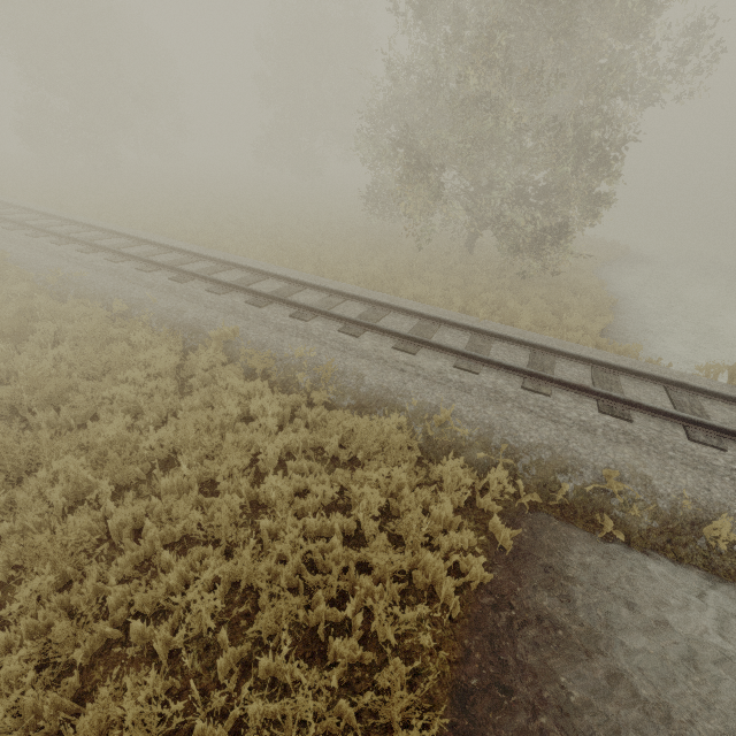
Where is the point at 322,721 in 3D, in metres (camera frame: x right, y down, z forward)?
(-0.38, 2.97, 3.09)

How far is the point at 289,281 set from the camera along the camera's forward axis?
36.7 feet

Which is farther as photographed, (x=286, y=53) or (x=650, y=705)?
(x=286, y=53)

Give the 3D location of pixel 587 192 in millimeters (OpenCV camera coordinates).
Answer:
(7688, -6154, 12914)

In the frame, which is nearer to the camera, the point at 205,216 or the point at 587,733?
the point at 587,733

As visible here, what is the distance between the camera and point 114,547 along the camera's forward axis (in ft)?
14.5

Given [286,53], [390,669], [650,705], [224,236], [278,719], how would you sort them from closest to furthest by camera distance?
[278,719] → [390,669] → [650,705] → [224,236] → [286,53]

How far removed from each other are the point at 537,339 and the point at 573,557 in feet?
20.3

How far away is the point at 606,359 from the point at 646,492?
4.43 meters

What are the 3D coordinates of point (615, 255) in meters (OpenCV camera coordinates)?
(16.28, -7.36, 24.17)

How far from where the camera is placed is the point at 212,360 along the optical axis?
7965 mm

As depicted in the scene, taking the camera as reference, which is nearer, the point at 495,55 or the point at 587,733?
the point at 587,733

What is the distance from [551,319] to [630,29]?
34.1ft

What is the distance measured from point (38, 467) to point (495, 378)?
7784 millimetres

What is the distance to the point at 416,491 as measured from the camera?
17.6 feet

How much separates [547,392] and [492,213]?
433 inches

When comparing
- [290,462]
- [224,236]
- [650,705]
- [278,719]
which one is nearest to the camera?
[278,719]

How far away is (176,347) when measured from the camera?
25.6ft

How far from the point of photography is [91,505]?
4832 mm

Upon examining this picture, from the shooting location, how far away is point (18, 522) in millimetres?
4312

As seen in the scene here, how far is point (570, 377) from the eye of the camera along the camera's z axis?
7.91m
